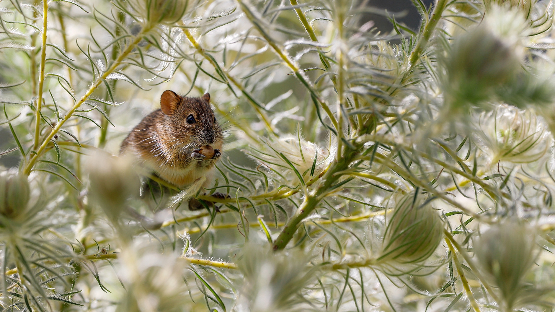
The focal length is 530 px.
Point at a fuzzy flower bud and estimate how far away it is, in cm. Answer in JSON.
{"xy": [485, 58], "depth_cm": 25.6}
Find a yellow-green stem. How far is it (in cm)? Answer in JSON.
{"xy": [84, 99], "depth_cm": 35.7}
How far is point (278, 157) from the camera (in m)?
0.402
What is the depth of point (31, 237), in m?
0.291
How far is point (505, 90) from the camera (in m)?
0.267
